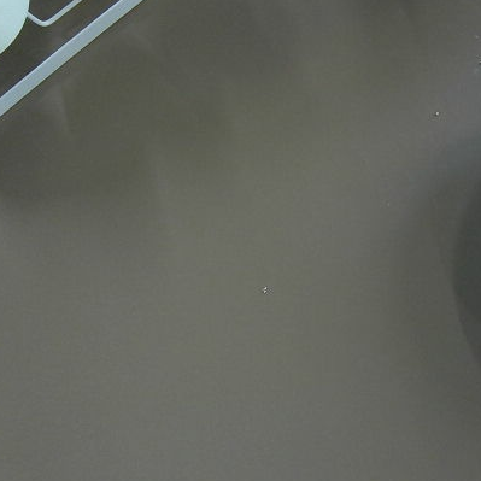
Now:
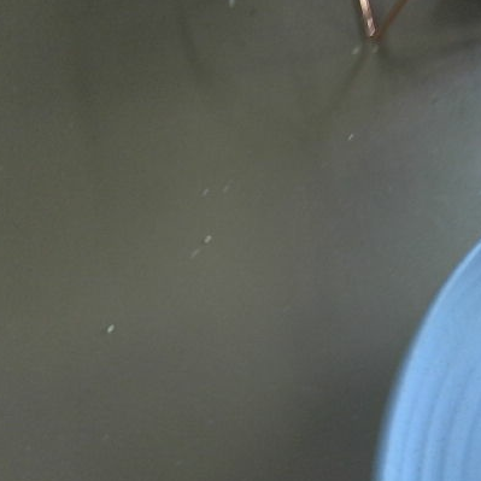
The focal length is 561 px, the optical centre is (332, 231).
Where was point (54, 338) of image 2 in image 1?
[398, 141]
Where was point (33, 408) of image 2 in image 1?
[393, 173]
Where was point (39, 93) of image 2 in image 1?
[375, 23]
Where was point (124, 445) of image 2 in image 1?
[436, 190]
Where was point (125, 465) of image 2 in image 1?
[438, 199]
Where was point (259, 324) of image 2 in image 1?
out of view
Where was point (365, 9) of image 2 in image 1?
out of view
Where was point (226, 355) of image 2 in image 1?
out of view
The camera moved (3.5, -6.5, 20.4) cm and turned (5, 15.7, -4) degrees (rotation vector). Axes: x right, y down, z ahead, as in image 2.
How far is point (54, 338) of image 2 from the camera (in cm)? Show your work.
In image 1: (398, 141)
Lens distortion: small
Corrected for the turn = (398, 141) rotated by (-5, -15.7, 4) degrees = (248, 190)
Disparity in x = 248 − 54 = 194 px
Pixels from centre = 248 − 332 = -84 px
Depth = (focal length × move right − pixels from centre × move ahead) ÷ disparity = (561 × 3.5 − (-84) × 20.4) ÷ 194 = (1963.5 − (-1713.6)) ÷ 194 = 3677.1 ÷ 194 = 19.0 cm
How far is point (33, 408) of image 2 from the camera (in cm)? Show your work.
In image 1: (393, 173)
Lens distortion: small
Corrected for the turn = (393, 173) rotated by (-5, -15.7, 4) degrees = (240, 221)
Disparity in x = 240 − 33 = 207 px
Pixels from centre = 240 − 332 = -92 px
Depth = (focal length × move right − pixels from centre × move ahead) ÷ disparity = (561 × 3.5 − (-92) × 20.4) ÷ 207 = (1963.5 − (-1876.8)) ÷ 207 = 3840.3 ÷ 207 = 18.6 cm
